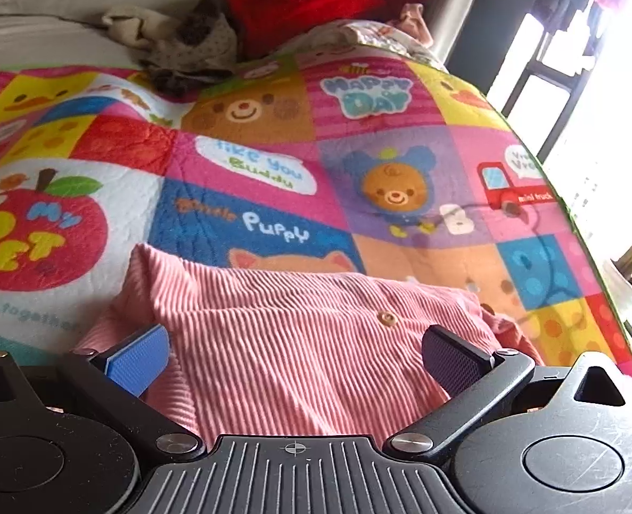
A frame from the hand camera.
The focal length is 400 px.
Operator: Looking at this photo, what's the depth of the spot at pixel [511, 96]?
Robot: ~116.4 in
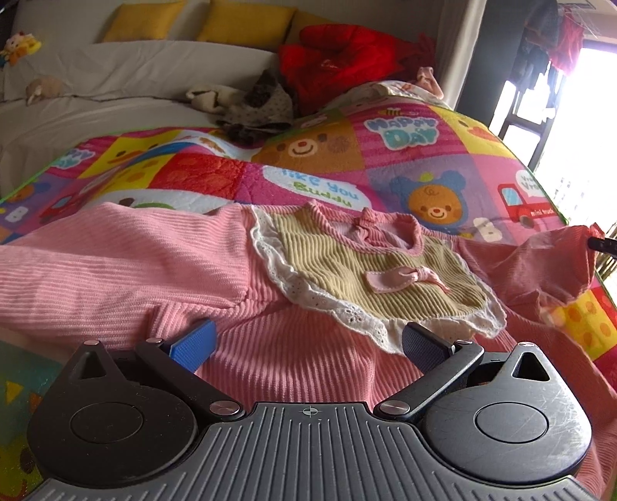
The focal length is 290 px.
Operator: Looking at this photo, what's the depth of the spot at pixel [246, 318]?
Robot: ~6.1 in
